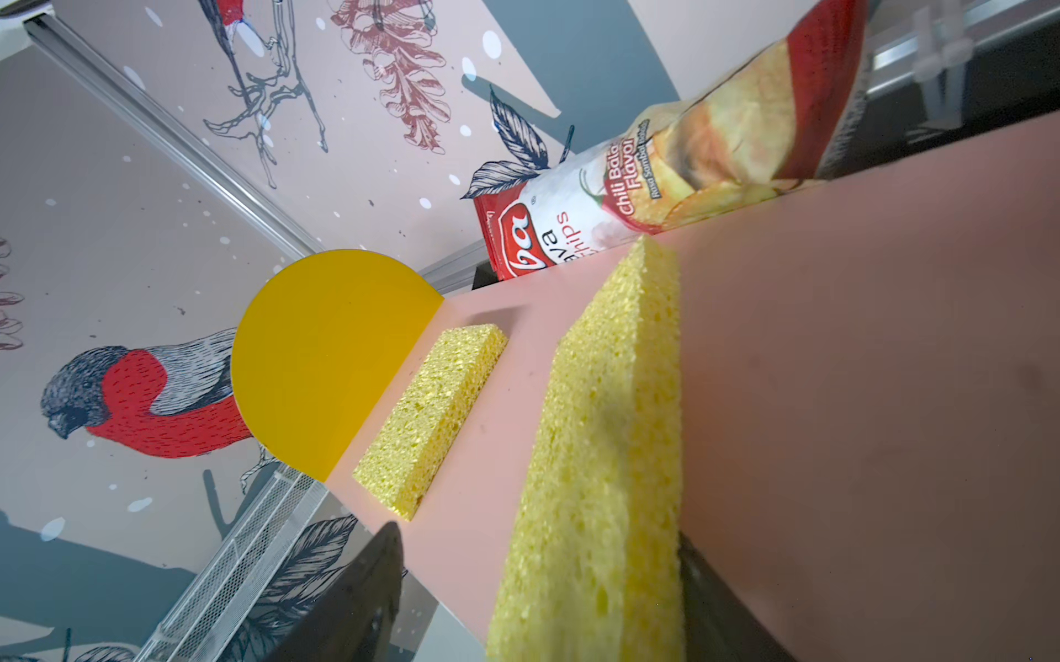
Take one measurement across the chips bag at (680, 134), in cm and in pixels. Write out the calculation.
Real span: about 33.4 cm
Edges: (472, 196), (867, 80)
Span in pixels = sqrt((867 - 472)^2 + (196 - 80)^2) = 412 px
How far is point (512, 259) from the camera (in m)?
0.30
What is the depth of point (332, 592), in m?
0.07
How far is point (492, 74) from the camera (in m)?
0.31
